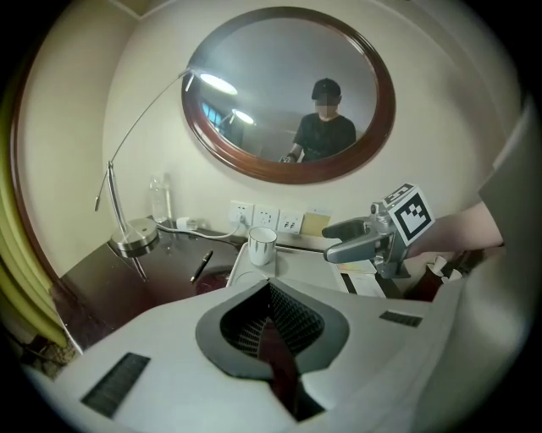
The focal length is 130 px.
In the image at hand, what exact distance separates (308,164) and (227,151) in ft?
0.89

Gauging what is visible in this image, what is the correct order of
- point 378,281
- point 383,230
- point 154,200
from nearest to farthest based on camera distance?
1. point 383,230
2. point 378,281
3. point 154,200

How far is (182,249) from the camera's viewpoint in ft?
1.23

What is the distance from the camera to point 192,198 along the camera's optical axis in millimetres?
485

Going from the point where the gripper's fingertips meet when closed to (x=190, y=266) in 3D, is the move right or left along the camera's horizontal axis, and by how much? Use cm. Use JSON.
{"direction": "left", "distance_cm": 23.5}

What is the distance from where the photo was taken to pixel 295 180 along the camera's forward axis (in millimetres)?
410

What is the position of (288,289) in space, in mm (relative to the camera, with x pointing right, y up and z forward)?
(14, -56, 87)

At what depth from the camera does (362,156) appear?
357 mm

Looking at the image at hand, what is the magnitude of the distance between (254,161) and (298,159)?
0.14 meters

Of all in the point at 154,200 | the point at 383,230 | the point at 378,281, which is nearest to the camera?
the point at 383,230

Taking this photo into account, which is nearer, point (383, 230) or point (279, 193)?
point (383, 230)

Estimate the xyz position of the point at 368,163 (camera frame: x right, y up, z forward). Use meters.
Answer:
(0.367, 0.188, 0.383)

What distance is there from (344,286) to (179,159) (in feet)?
2.38

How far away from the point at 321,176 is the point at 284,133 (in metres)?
0.18

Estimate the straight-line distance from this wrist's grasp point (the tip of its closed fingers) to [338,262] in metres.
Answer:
0.13

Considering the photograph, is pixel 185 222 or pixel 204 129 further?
pixel 185 222

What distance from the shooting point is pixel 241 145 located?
1.287 feet

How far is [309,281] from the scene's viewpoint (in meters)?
0.34

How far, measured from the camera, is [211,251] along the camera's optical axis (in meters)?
0.39

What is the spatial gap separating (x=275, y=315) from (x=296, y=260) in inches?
13.34

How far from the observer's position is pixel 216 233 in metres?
0.50

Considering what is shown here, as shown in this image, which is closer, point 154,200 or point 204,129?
point 204,129

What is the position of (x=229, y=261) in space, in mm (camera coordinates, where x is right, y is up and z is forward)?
(-123, -149, 378)

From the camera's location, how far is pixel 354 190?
0.42 metres

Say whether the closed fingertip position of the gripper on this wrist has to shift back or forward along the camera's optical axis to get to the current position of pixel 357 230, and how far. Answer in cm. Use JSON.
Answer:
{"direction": "forward", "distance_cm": 12.3}

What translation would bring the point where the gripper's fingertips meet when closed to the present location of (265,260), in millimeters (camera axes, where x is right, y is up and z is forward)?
(-18, -79, 239)

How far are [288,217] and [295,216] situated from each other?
26 mm
